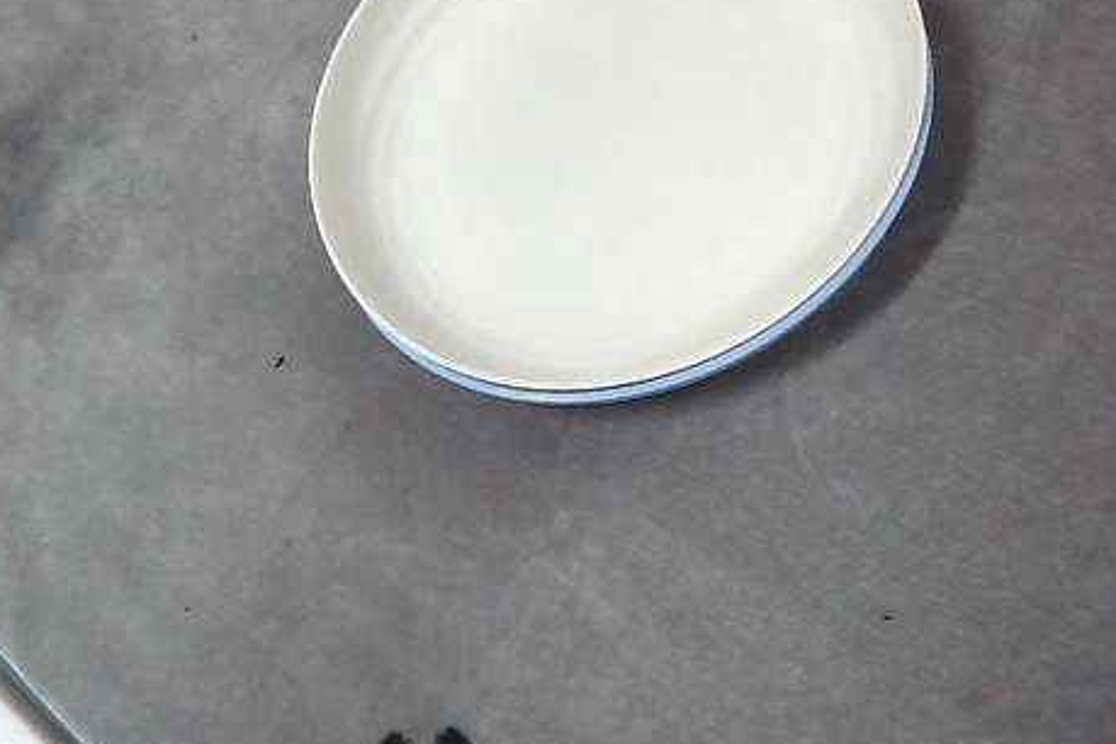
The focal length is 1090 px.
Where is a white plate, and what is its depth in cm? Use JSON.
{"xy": [611, 149], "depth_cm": 38.7}
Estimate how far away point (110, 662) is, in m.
0.397
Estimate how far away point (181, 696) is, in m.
0.382
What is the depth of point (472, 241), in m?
0.393
